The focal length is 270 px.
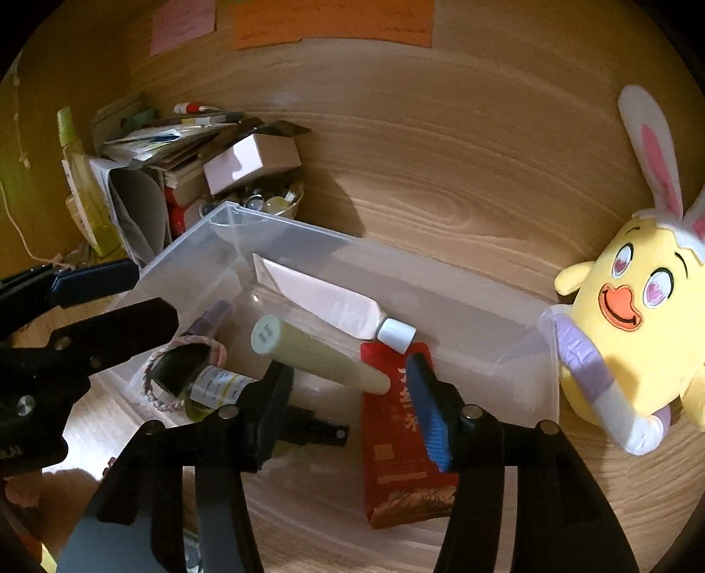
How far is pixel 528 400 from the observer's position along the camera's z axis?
0.126m

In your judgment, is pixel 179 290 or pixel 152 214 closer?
pixel 179 290

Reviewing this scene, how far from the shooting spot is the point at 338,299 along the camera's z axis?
0.667 feet

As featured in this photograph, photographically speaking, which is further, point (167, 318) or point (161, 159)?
point (161, 159)

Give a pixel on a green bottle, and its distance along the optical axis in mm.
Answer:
(220, 384), 131 mm

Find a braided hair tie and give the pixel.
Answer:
(147,373)

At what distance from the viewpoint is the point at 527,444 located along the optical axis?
64 mm

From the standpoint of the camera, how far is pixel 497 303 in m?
0.159

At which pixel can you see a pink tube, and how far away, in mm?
(326, 300), 207 mm

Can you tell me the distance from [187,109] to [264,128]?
158mm

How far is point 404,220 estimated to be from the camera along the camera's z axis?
0.882 feet

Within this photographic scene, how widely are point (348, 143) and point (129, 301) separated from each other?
0.229 meters

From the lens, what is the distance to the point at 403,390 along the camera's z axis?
0.173m

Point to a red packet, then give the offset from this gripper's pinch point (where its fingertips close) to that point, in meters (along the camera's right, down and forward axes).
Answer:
(401, 450), offset (0.029, 0.052, 0.004)

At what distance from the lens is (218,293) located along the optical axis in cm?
21.1

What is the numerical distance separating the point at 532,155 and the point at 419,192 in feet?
0.383

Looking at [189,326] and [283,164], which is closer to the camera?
[189,326]

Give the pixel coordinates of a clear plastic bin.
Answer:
(194, 251)

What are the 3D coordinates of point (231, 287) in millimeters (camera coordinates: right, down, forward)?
(-101, -5, 224)

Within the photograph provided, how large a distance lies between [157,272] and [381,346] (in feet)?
0.551

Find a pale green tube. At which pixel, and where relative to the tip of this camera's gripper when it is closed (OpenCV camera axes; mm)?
(317,353), offset (-13, -12, -21)

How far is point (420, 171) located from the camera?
228 millimetres

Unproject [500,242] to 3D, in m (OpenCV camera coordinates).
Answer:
(0.153, -0.051, 0.238)
